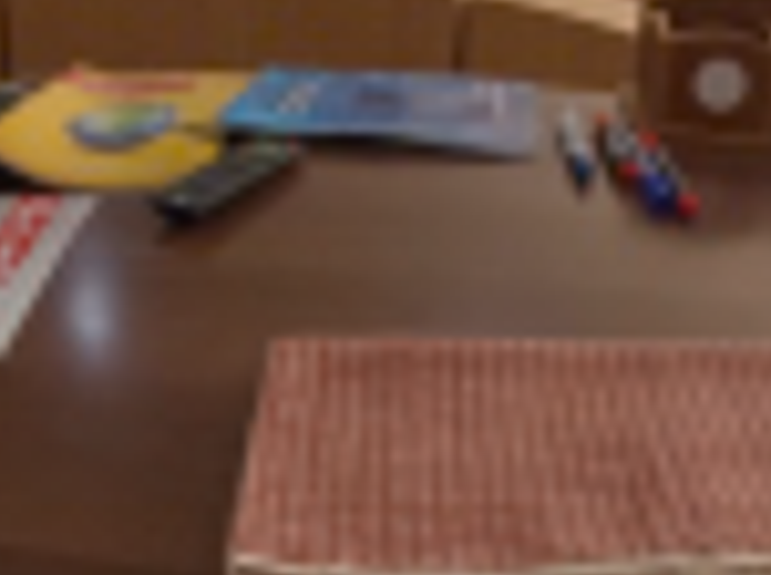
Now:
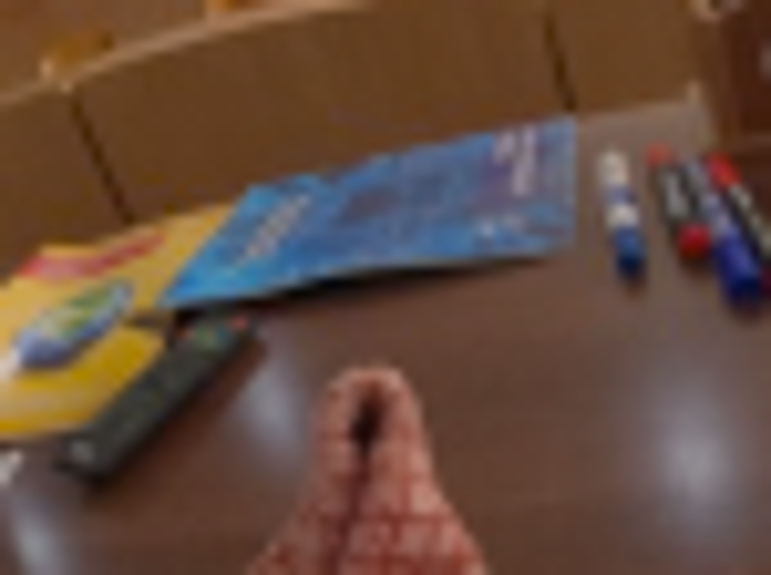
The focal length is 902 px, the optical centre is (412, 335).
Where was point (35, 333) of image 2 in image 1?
[90, 123]
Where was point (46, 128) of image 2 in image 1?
out of view
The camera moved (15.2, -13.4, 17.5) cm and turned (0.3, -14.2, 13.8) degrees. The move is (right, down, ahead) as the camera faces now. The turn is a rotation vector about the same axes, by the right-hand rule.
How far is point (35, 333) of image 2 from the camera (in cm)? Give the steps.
In image 1: (90, 123)
Lens distortion: too large to triangulate
Depth by eye: about 64.7 cm
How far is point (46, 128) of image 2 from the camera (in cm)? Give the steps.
In image 1: out of view, so can't triangulate
Depth by eye: about 278.0 cm
